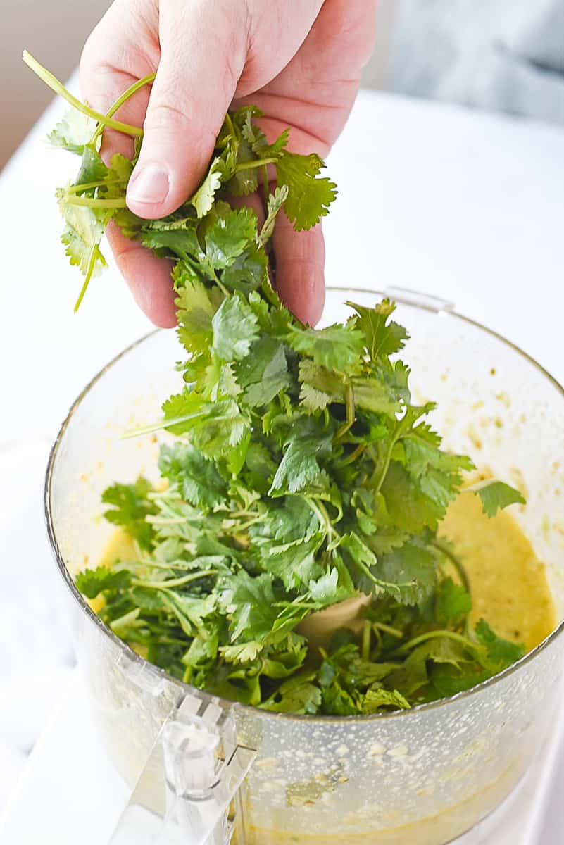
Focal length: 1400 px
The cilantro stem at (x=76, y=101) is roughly 0.003 m across.
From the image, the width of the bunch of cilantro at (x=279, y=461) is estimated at 0.142 m.
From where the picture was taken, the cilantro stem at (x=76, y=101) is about 0.469 m away.
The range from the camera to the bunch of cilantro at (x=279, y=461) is 0.507 m.
